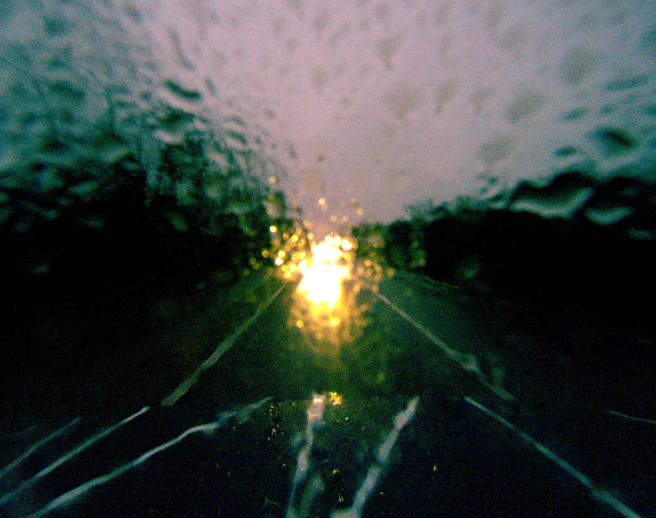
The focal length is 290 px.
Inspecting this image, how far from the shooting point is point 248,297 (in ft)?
37.7

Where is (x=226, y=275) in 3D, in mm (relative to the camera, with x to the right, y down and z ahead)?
(-6924, 1081, 19385)

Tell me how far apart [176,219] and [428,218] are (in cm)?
4195

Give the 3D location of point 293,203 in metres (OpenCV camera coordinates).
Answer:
(-9.64, -14.98, 78.11)

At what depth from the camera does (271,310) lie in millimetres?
8021

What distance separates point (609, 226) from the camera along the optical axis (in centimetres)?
1137

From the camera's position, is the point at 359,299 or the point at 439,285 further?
the point at 439,285

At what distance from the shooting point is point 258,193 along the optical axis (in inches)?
2358

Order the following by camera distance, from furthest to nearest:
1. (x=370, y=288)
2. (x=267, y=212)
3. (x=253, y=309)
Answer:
(x=267, y=212)
(x=370, y=288)
(x=253, y=309)

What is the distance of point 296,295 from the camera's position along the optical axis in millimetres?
10412

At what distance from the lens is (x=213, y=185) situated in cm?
4273

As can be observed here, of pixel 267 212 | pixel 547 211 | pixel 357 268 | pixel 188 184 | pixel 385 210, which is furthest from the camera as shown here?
pixel 267 212

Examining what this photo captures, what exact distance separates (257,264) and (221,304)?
19.1 metres

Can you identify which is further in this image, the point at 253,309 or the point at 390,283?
the point at 390,283

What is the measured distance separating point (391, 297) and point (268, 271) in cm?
1607

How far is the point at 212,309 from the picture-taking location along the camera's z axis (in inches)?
365

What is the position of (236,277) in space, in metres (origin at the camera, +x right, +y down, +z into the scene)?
(-6.10, 1.25, 19.08)

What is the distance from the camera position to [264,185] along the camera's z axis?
189ft

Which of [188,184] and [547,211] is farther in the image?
[188,184]

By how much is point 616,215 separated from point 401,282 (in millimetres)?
8607

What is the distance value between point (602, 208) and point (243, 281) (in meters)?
17.2

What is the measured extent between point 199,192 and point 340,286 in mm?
38790

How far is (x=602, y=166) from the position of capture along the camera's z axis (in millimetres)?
21257
